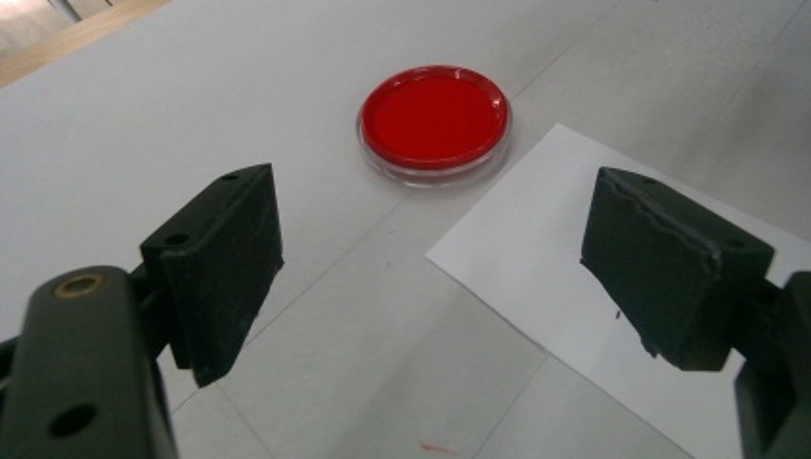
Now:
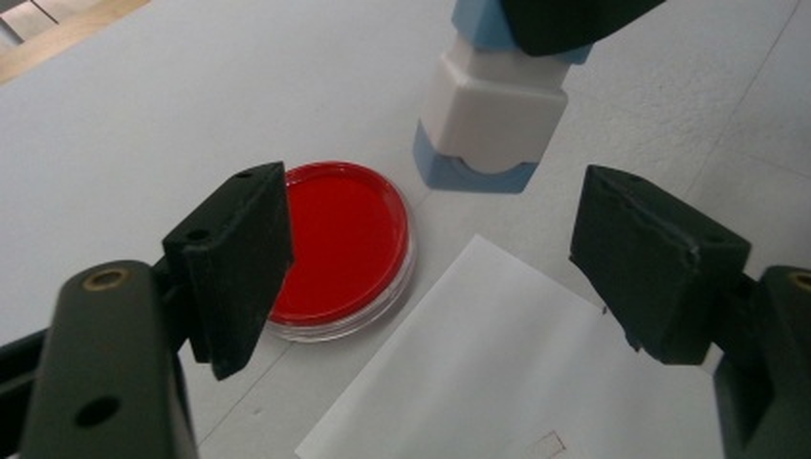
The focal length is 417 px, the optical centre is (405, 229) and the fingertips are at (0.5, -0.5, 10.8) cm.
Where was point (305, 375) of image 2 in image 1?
[424, 210]
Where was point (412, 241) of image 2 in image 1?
[510, 124]
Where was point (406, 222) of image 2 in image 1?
[505, 110]
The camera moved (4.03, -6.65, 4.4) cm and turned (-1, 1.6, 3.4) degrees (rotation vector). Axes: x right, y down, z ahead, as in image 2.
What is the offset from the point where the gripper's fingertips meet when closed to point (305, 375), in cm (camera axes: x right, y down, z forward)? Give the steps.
In image 1: (424, 210)
Lens distortion: small
Corrected for the turn = (424, 210) rotated by (1, -1.6, -3.4) degrees = (411, 202)
Parallax in y = 202 - 375 = -173 px
Pixels from centre = 202 - 229 = -27 px
Depth = (focal length * move down - pixels from centre * move ahead) / parallax = (417 * (-6.65) - (-27) * 4.4) / (-173) = (-2773.05 - (-118.8)) / (-173) = -2654.25 / (-173) = 15.3 cm
Right of the camera = (x - centre x) * depth / focal length = (305 - 405) * 15.3 / 417 = -3.7 cm
Down from the camera = (y - centre y) * depth / focal length = (375 - 229) * 15.3 / 417 = 5.4 cm
From the fingertips = (right, down, depth) - fingertips = (-3.7, 5.4, 15.3) - (0.5, -0.5, 10.8) = (-4.2, 5.9, 4.5) cm
Would the fingertips close on that exact spot? no
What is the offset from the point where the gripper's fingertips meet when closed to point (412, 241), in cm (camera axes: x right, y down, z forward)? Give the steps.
In image 1: (510, 124)
Lens distortion: small
Corrected for the turn = (510, 124) rotated by (1, -1.6, -3.4) degrees = (492, 111)
Parallax in y = 111 - 241 = -130 px
Pixels from centre = 111 - 229 = -118 px
Depth = (focal length * move down - pixels from centre * move ahead) / parallax = (417 * (-6.65) - (-118) * 4.4) / (-130) = (-2773.05 - (-519.2)) / (-130) = -2253.85 / (-130) = 17.3 cm
Right of the camera = (x - centre x) * depth / focal length = (412 - 405) * 17.3 / 417 = 0.3 cm
Down from the camera = (y - centre y) * depth / focal length = (241 - 229) * 17.3 / 417 = 0.5 cm
From the fingertips = (right, down, depth) - fingertips = (0.3, 0.5, 17.3) - (0.5, -0.5, 10.8) = (-0.2, 1.0, 6.5) cm
Would the fingertips close on that exact spot? no
